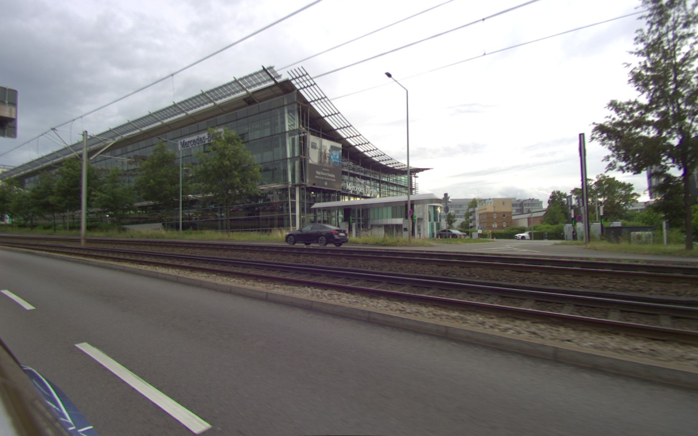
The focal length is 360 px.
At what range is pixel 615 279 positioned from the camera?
7383mm

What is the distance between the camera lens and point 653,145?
682 inches

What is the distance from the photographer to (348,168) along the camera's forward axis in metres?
61.7

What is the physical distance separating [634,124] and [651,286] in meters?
15.1

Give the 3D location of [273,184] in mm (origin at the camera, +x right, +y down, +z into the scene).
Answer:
(-9520, -4257, 49044)

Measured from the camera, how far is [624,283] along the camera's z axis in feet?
23.3

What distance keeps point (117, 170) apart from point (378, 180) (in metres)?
43.5

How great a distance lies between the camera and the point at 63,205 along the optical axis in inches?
2191

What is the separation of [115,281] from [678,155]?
2337cm

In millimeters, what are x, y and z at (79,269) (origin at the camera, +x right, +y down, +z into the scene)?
(-8529, 1638, 11697)

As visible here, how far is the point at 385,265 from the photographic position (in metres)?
10.5

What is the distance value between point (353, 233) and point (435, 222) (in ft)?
161

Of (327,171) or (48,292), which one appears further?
(327,171)

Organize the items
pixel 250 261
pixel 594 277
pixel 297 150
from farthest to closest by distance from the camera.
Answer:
pixel 297 150
pixel 250 261
pixel 594 277

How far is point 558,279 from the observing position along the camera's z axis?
7.73m

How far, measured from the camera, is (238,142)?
3798cm

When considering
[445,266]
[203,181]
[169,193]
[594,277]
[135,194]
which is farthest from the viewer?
[135,194]

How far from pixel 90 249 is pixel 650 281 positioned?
82.2 ft

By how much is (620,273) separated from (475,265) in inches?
119

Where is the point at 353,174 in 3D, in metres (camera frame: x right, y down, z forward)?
(1.77, -7.29, 64.77)

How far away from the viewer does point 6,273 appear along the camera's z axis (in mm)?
10909

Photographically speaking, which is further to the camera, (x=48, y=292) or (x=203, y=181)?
(x=203, y=181)

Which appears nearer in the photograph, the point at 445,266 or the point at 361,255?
the point at 445,266
